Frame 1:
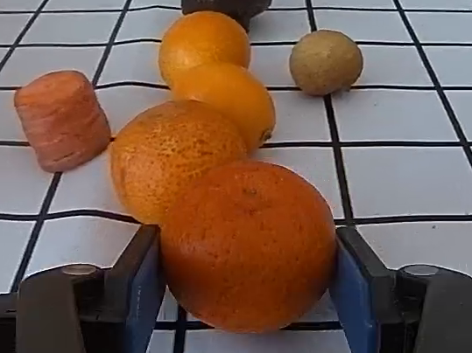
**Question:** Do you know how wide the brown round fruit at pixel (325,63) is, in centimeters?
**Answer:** 2.8

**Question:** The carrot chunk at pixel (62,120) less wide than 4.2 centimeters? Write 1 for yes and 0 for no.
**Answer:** 1

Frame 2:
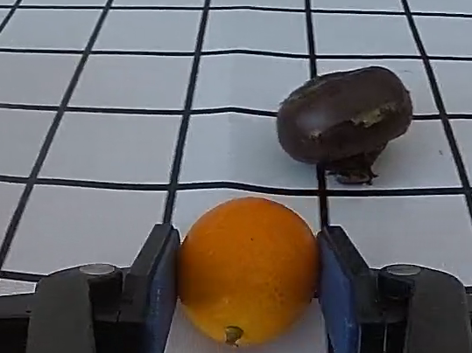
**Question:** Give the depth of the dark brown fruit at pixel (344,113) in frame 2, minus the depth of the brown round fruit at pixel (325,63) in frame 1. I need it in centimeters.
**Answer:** -5.3

